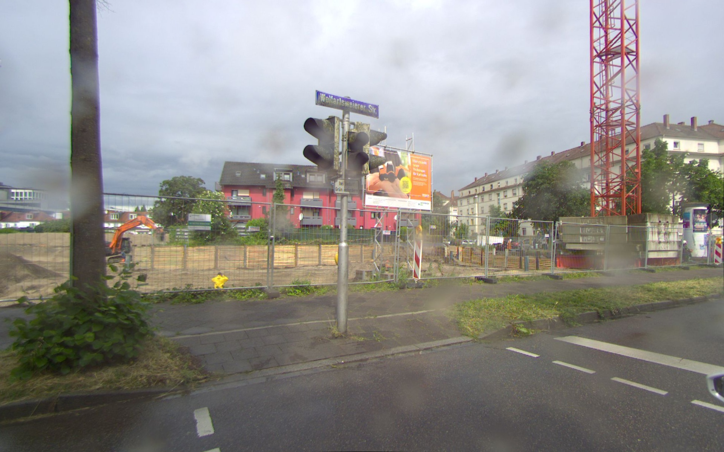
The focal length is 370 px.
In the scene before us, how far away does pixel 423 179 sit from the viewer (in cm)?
1386

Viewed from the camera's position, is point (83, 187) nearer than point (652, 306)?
Yes

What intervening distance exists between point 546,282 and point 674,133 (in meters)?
61.5

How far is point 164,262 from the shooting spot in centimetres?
3760

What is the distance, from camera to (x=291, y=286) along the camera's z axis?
335 inches

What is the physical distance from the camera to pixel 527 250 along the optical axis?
4367 cm

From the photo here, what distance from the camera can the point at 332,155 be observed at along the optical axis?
534 centimetres

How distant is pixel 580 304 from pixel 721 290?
7199 millimetres

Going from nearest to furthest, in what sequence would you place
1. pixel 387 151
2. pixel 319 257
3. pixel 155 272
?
pixel 387 151 → pixel 155 272 → pixel 319 257

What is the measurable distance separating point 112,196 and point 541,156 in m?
45.7

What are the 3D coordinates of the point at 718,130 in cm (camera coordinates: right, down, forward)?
(5417, -1448, 5683)

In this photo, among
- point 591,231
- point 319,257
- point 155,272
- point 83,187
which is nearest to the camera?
point 83,187

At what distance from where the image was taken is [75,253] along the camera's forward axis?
392 centimetres

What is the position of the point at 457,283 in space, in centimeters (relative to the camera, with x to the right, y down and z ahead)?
(255, 144, 1015)

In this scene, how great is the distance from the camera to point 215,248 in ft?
131

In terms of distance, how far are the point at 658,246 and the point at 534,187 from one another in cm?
1999

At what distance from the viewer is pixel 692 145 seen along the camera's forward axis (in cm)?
5554

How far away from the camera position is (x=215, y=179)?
201 ft

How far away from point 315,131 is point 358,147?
0.67 metres

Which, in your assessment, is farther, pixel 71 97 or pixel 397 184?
pixel 397 184

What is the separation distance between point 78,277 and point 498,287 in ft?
28.8

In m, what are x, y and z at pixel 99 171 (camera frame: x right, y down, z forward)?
(-2.97, -0.61, 4.14)

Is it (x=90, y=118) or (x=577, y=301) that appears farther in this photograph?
(x=577, y=301)
